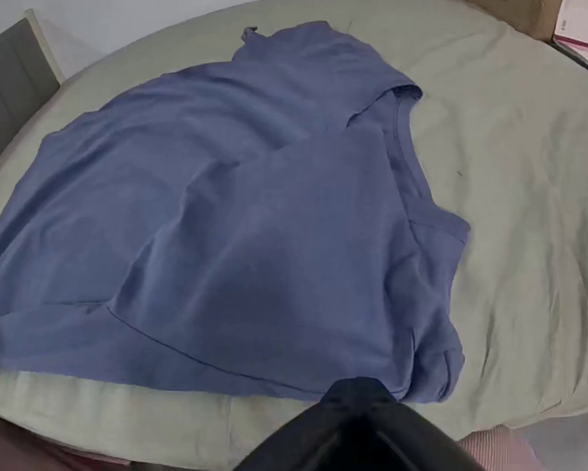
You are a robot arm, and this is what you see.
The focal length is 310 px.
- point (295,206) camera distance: 20 centimeters
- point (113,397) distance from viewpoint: 17 centimeters
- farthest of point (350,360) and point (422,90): point (422,90)
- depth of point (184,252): 20 centimeters
